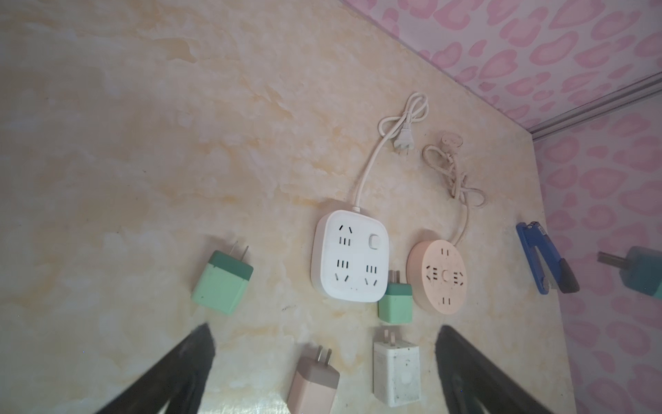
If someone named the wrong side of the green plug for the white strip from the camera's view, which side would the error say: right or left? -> Left.
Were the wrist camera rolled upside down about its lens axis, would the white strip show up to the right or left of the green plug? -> Left.
